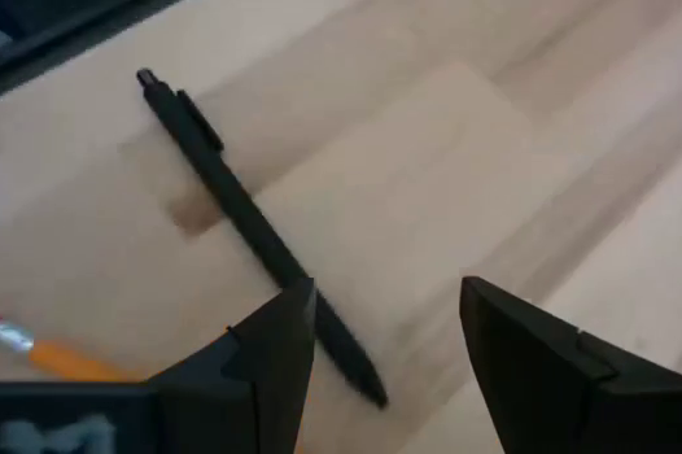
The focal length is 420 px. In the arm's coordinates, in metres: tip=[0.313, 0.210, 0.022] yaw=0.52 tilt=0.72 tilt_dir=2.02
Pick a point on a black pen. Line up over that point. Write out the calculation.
Black pen: at (191, 130)
Spot straight below the gripper: (374, 311)
Error right in the image ≈ -0.064 m
Error up in the image ≈ 0.060 m
Image right, in the arm's axes = (cos(yaw), sin(yaw)) = (cos(0.52), sin(0.52)) = (0.868, 0.497)
Image up, in the arm's axes = (-sin(yaw), cos(yaw)) = (-0.497, 0.868)
Move = error right × image right + error up × image up = -0.064 × (0.868, 0.497) + 0.060 × (-0.497, 0.868) = (-0.085, 0.020) m
Goal = tip + move = (0.313, 0.210) + (-0.085, 0.020) = (0.228, 0.230) m
Distance to move = √((-0.085)² + 0.020²) = 0.087 m
Lined up before moving (within 0.02 m)? 0.087 ≥ 0.02, so no
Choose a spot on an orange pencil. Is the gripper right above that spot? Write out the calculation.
Orange pencil: at (49, 356)
Spot straight below the gripper: (374, 311)
Error right in the image ≈ -0.097 m
Error up in the image ≈ -0.015 m
Image right, in the arm's axes = (cos(yaw), sin(yaw)) = (cos(0.52), sin(0.52)) = (0.868, 0.497)
Image up, in the arm's axes = (-sin(yaw), cos(yaw)) = (-0.497, 0.868)
Move = error right × image right + error up × image up = -0.097 × (0.868, 0.497) + (-0.015) × (-0.497, 0.868) = (-0.077, -0.061) m
Goal = tip + move = (0.313, 0.210) + (-0.077, -0.061) = (0.236, 0.149) m
Distance to move = √((-0.077)² + (-0.061)²) = 0.098 m
Lined up (within 0.02 m)? 0.098 ≥ 0.02, so no
